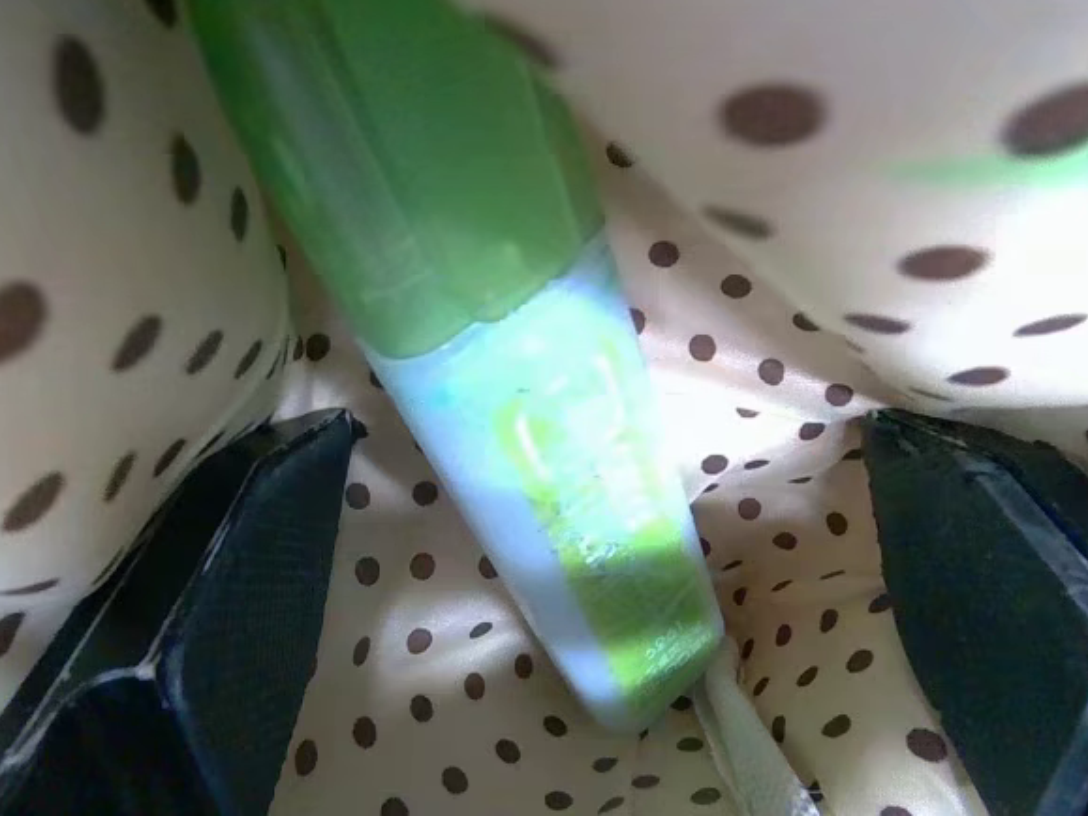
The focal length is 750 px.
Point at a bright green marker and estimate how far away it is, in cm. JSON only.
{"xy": [453, 196], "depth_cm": 6.3}
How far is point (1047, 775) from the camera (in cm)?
6.3
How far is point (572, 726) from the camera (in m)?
0.120
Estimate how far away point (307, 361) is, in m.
0.096
